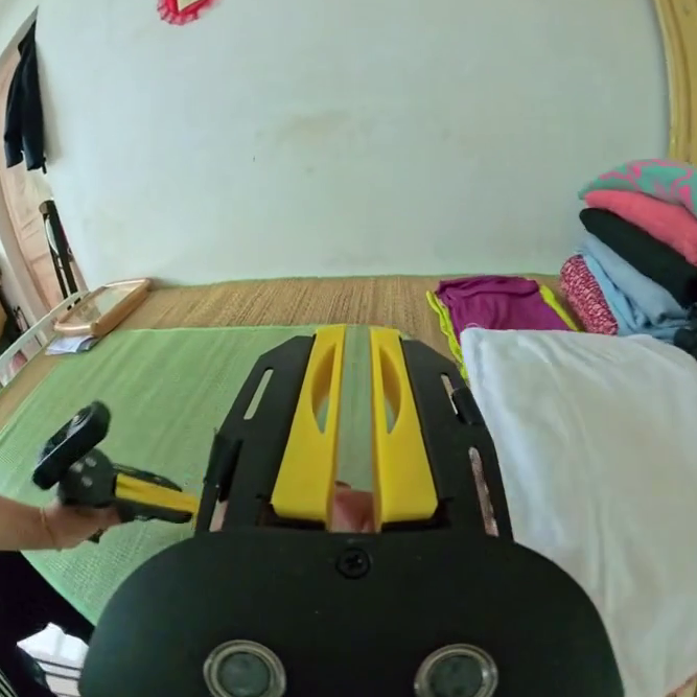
Say the depth of point (375, 245). Measure in millimeters.
915 mm.
Please tell me the depth of point (211, 330) as seen from the camera. Measure in millimeters.
826 mm.
What's the range from the camera to point (555, 184)? Measure in millimeters.
669 mm.
Compared with point (333, 231), is point (141, 464) closer to the camera?
Yes.
Find out if point (292, 465) is farther than 200 mm from the camera
No.
What's the depth of point (525, 250) in this frame? Measure in millimeters.
846 mm.
Checking: how far is point (525, 250) from point (375, 245)? Measure in millimeters.
512 mm.
